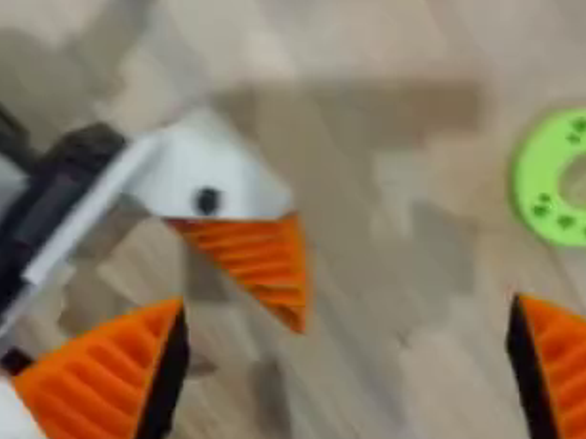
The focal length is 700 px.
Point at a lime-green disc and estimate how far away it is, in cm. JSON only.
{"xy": [577, 132], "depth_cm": 43.5}
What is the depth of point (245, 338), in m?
0.471
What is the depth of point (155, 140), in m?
0.250
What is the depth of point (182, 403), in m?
0.480
